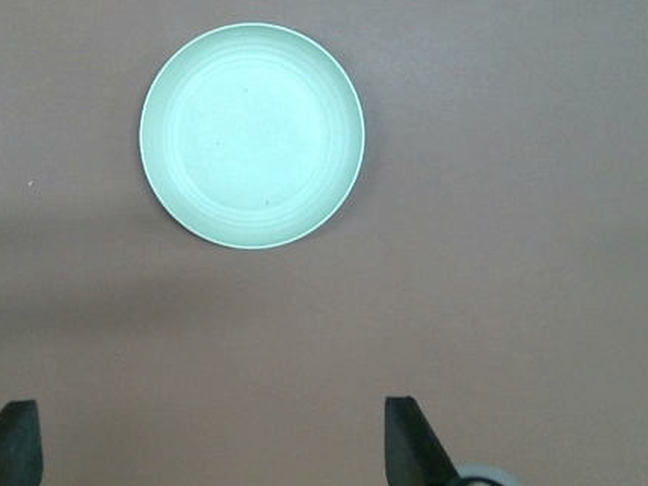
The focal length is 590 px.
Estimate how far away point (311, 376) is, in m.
0.639
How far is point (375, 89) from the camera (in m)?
0.605
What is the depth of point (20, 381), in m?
0.640
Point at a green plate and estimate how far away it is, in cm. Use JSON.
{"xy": [253, 127], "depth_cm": 60.7}
